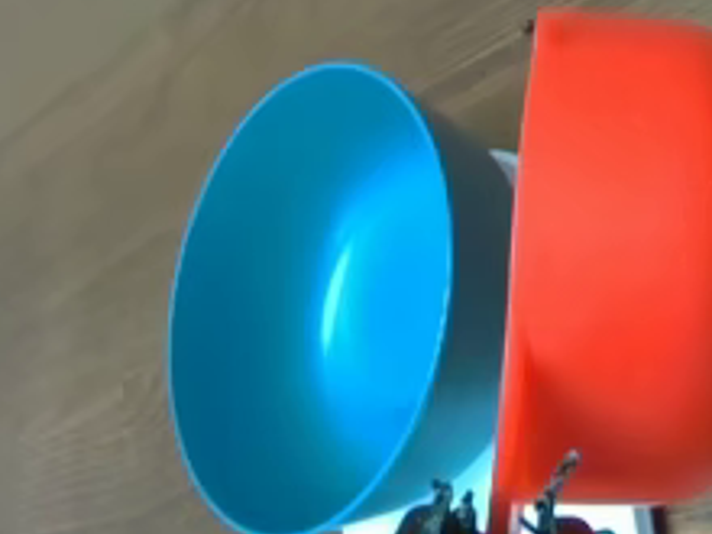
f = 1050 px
Which would the camera see as farther away: point 66,202 or point 257,27?
A: point 66,202
B: point 257,27

A

Find which of point 480,445 and point 312,160 lies farther from the camera.
A: point 312,160
B: point 480,445

A

Distance of point 124,63 from the lens?
A: 1.314 metres
B: 0.776 metres

B

So how far away from us is point 17,121 in this picture?
A: 0.889 metres
B: 1.502 metres

A

Point 95,354 — depth?
A: 1.401 metres
B: 0.724 metres

B

What's the length of the vector from point 17,121 to point 480,445?
A: 0.639 metres
B: 1.365 metres
C: 0.299 metres
D: 2.916 metres

A

Please determine how far apart point 95,354 and point 124,63 are.
A: 0.060 metres
B: 0.112 metres
C: 0.208 metres
D: 0.387 metres

C

